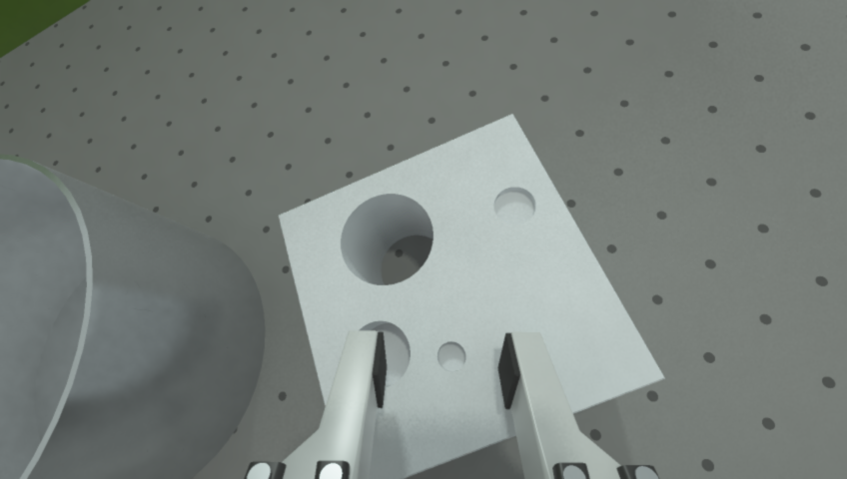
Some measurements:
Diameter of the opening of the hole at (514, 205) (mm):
16
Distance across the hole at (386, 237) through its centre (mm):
39
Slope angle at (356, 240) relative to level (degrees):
90
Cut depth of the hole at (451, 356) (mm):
4
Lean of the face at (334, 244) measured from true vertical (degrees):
90
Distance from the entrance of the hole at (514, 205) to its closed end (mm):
3
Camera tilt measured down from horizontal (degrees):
70
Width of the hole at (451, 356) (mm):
10
